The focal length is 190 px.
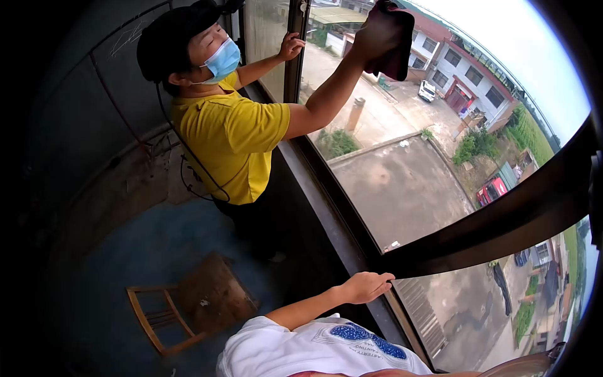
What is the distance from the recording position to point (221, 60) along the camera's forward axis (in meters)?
0.294

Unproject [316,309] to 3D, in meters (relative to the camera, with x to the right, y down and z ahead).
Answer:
(0.016, 0.247, 0.388)

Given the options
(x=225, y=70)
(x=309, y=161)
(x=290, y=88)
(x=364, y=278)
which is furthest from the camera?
(x=309, y=161)

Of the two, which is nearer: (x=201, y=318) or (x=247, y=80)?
(x=247, y=80)

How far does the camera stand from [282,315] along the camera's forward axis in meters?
0.379

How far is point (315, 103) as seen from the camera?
40.5 cm

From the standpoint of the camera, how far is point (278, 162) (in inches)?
43.30

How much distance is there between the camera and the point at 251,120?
375 mm

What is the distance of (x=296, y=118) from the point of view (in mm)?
413

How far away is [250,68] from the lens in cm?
61.6

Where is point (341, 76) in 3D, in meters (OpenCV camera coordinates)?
(0.074, -0.287, 0.380)

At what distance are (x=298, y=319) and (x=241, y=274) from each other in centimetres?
117.4

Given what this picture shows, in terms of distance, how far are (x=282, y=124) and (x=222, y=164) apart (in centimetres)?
19.5

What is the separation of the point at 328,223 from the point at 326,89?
1.841 ft

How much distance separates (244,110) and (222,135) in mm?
72

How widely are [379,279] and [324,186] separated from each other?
53.6 cm

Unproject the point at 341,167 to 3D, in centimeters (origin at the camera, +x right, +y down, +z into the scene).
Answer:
(105.0, -107.2, 617.7)

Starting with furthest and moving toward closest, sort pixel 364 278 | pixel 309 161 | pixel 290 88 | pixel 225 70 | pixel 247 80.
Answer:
pixel 309 161
pixel 290 88
pixel 247 80
pixel 364 278
pixel 225 70

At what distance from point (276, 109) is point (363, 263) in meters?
0.667

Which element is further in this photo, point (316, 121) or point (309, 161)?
point (309, 161)

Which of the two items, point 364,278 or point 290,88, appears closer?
point 364,278

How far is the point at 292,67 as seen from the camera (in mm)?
671

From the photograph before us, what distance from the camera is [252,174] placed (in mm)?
624
